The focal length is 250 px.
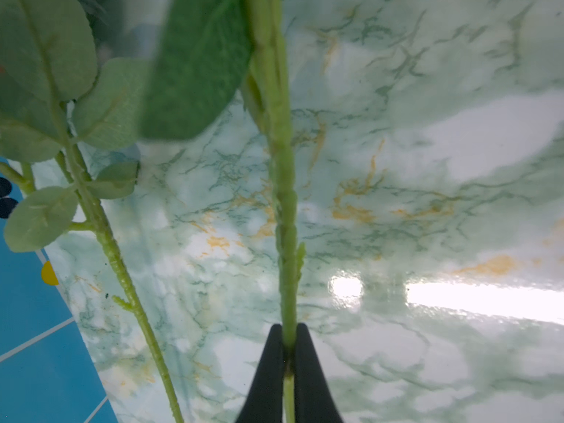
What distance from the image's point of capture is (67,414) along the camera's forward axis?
26.6 cm

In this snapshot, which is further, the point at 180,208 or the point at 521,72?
the point at 180,208

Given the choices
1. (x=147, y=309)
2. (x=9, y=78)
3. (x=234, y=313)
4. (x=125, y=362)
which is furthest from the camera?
(x=125, y=362)

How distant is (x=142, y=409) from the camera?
223mm

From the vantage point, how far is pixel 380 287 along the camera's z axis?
0.364 ft

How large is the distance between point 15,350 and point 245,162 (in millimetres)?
283

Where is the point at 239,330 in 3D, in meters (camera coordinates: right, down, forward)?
(-0.025, 0.065, 0.150)

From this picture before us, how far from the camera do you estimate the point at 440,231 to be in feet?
0.31

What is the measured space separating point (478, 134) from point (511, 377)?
98mm

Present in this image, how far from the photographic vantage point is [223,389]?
0.575 feet

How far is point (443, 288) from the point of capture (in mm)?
102

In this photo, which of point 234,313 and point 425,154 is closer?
point 425,154

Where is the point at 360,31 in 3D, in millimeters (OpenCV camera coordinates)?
(27, -57, 81)

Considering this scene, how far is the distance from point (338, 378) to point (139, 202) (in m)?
0.14

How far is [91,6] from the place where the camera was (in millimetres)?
110

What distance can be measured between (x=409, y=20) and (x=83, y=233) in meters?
0.21

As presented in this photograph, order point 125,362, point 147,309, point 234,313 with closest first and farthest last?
point 234,313, point 147,309, point 125,362

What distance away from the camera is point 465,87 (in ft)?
0.25

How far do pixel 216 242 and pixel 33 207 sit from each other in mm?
78

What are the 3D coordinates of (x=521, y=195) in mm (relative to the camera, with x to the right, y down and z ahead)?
(81, -5, 83)

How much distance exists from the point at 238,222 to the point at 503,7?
119 mm

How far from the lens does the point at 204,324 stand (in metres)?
0.16

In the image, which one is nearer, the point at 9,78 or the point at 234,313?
the point at 9,78
